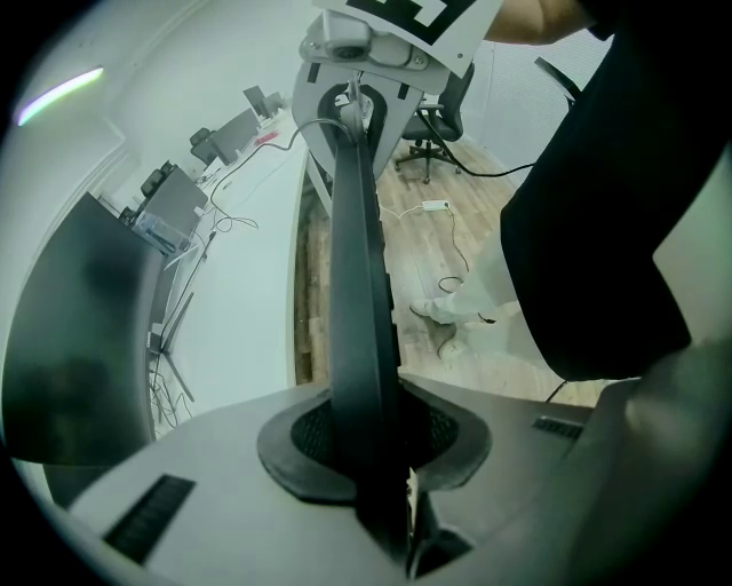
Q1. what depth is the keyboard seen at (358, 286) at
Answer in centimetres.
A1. 8.0

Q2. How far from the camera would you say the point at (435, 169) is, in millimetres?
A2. 1486

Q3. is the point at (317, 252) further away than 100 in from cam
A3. no

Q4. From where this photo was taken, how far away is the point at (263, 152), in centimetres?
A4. 75.4

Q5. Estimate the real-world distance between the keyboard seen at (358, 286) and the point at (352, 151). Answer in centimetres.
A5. 12.4

